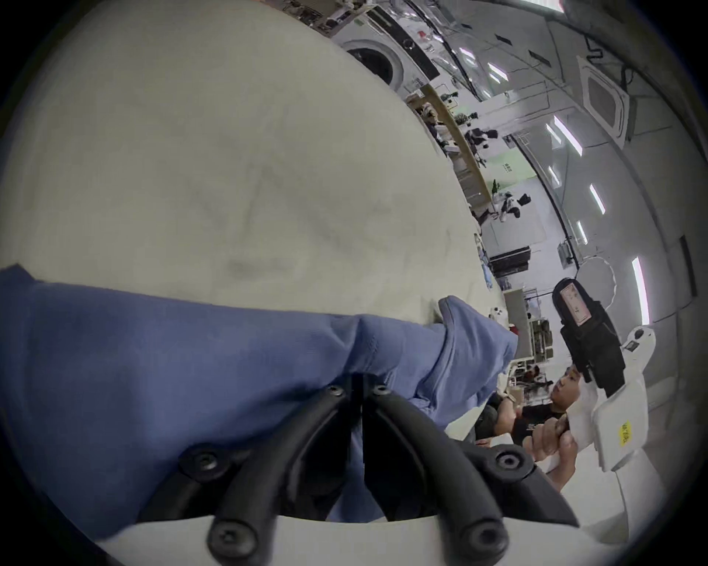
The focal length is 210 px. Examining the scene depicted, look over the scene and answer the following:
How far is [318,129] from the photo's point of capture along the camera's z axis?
15.3 cm

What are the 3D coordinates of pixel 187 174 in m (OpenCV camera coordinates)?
(-0.078, -0.051, 0.069)

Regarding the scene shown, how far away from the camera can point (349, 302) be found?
12.8 centimetres

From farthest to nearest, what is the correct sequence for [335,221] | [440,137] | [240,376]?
[440,137] → [335,221] → [240,376]

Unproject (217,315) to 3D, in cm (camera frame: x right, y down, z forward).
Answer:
(-5.4, 1.3, 7.1)

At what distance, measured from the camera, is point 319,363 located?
0.094 meters

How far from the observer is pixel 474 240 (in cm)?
70.3

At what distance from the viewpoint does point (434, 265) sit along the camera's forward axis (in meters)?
0.261

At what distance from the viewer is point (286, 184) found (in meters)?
0.114

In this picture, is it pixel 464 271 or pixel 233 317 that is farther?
pixel 464 271

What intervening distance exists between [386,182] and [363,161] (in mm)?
40

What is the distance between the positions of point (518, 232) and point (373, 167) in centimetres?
507.5

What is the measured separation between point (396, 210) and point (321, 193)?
4.37 inches

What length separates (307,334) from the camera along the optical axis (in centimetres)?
9.8

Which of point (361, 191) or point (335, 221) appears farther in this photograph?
point (361, 191)

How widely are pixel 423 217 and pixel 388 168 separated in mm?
87

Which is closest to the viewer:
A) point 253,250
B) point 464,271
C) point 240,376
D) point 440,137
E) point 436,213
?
point 240,376

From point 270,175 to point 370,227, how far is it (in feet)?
0.294

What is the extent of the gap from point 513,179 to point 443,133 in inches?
79.35

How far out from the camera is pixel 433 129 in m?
3.866

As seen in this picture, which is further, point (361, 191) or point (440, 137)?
point (440, 137)

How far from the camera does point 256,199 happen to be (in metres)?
0.097

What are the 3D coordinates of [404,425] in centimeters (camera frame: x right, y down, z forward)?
(2.0, 5.6, 6.9)
